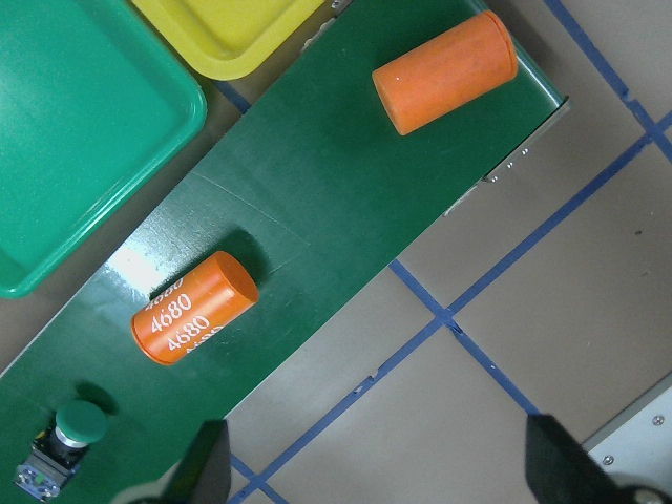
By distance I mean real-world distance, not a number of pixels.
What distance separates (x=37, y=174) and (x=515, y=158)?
0.389 meters

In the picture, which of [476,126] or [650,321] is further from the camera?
[650,321]

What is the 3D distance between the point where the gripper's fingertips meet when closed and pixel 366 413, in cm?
32.0

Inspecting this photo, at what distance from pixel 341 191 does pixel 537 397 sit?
28.1cm

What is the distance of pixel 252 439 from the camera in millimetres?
470

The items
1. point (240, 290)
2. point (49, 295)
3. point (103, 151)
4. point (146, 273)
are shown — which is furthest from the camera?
point (49, 295)

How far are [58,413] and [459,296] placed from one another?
34.4 cm

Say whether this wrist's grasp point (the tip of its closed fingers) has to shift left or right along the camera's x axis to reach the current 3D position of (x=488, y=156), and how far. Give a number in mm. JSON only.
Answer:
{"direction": "right", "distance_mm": 96}

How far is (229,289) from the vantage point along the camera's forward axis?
0.338 m

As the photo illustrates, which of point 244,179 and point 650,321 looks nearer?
point 244,179

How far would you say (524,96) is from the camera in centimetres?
34.2

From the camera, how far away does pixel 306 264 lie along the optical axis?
36.6cm

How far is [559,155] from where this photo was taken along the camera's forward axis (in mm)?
416

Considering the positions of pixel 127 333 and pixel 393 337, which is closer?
pixel 127 333

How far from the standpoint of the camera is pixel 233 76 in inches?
14.74

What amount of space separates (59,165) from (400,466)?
16.38 inches

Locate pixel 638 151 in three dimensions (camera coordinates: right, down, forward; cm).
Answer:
(25.7, -8.6, 41.5)

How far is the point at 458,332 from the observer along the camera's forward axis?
17.60 inches

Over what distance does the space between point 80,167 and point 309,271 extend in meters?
0.220

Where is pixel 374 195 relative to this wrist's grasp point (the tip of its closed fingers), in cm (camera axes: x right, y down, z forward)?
(1.5, -9.9, 19.5)

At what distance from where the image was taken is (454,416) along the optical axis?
466 mm

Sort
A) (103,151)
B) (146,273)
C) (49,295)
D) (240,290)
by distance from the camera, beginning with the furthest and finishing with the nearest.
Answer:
(49,295) → (103,151) → (146,273) → (240,290)

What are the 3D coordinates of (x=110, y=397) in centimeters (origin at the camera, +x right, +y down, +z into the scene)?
(-18.1, 11.6, 38.8)

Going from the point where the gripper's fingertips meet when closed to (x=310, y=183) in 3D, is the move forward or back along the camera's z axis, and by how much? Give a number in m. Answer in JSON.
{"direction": "forward", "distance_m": 0.194}

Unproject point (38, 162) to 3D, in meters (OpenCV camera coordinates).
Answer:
(-0.255, -0.076, 0.413)

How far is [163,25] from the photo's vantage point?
1.198 ft

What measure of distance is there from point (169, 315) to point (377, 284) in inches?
7.11
